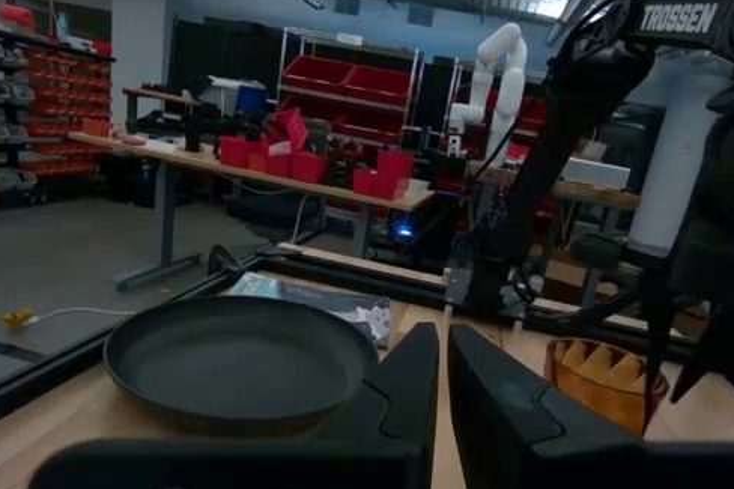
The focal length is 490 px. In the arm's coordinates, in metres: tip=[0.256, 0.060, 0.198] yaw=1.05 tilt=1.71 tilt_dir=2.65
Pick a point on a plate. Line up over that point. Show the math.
Plate: at (235, 360)
Going straight down, the gripper lands: below the picture
Gap right in the picture ≈ -0.155 m
Gap up in the picture ≈ 0.363 m
Picture right, in the arm's axes = (cos(yaw), sin(yaw)) = (cos(1.05), sin(1.05)) = (0.498, 0.867)
Picture up, in the arm's axes = (-sin(yaw), cos(yaw)) = (-0.867, 0.498)
Move = gap right × picture right + gap up × picture up = -0.155 × (0.498, 0.867) + 0.363 × (-0.867, 0.498) = (-0.392, 0.046) m
Goal = tip + move = (0.256, 0.060) + (-0.392, 0.046) = (-0.136, 0.106) m
Length of the move = √((-0.392)² + 0.046²) = 0.395 m
Lined up to begin with (within 0.02 m)? 0.395 ≥ 0.02, so no
